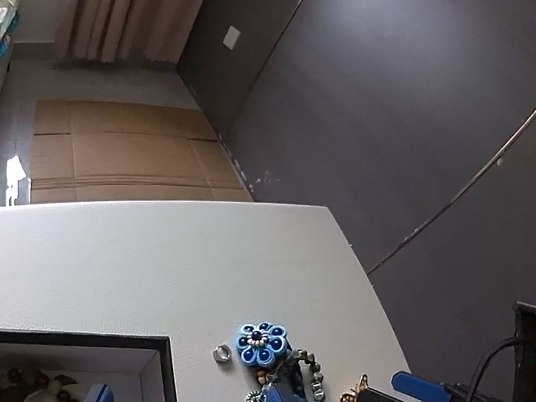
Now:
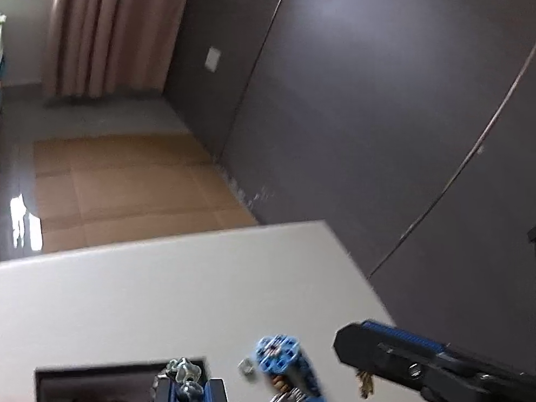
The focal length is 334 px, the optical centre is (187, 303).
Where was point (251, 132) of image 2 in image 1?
[262, 114]
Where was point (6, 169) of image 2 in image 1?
[5, 124]
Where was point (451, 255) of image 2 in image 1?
[455, 265]
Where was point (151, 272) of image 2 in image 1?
[127, 235]
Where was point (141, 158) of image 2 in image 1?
[145, 127]
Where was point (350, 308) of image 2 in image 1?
[346, 304]
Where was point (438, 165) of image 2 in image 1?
[453, 171]
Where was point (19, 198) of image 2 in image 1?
[14, 156]
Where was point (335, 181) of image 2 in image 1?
[343, 173]
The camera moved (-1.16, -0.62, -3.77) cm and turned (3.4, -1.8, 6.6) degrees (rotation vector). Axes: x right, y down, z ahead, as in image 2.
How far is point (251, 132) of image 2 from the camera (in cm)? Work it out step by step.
Same point in image 1: (262, 114)
Lens distortion: too large to triangulate
Depth by eye ≈ 98.5 cm
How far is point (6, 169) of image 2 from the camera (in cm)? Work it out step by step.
Same point in image 1: (5, 124)
Lens distortion: too large to triangulate
Depth by eye ≈ 96.3 cm
